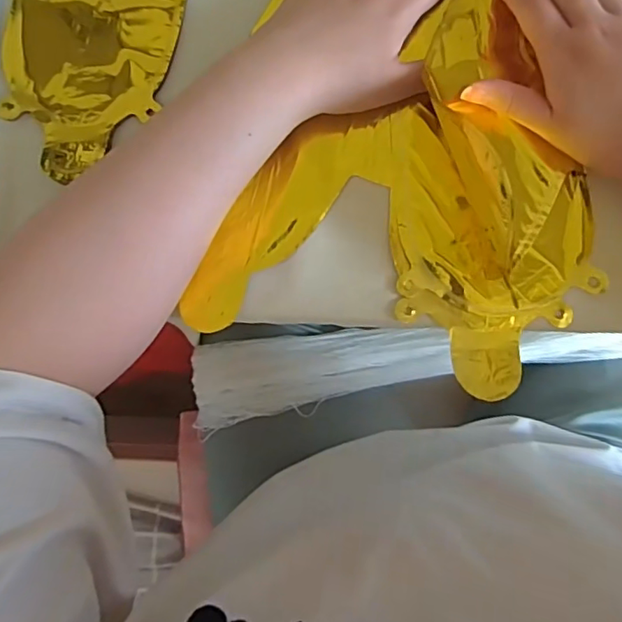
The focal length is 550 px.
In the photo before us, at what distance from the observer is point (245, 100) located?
0.285 meters

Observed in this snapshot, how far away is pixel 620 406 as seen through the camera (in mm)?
523

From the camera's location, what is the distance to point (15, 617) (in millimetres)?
258

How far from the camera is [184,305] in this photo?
0.342 meters

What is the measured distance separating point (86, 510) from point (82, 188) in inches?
6.31

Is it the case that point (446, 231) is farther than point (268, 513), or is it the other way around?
point (268, 513)

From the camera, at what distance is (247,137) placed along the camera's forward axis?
288 mm

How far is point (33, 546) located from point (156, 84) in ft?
0.838

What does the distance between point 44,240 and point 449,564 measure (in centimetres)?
26.9

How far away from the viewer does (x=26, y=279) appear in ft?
0.965

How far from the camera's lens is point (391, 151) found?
331 mm

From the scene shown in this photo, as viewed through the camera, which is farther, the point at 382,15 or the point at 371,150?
the point at 371,150

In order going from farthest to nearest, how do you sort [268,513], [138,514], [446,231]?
[138,514], [268,513], [446,231]

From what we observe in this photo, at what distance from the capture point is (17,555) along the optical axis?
267mm

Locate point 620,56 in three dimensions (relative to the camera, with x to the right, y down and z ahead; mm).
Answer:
(169, -138, 264)

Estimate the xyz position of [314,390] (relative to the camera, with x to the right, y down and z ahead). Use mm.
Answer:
(7, 66, 550)

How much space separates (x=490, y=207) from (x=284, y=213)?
0.424ft

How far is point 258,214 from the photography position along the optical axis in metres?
0.341

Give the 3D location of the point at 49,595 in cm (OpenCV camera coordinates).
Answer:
(-10.9, 11.5, 27.4)

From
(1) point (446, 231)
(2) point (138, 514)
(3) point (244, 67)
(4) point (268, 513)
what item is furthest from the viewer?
(2) point (138, 514)

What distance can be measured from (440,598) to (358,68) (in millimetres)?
278

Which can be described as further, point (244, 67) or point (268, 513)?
point (268, 513)

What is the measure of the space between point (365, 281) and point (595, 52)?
185mm
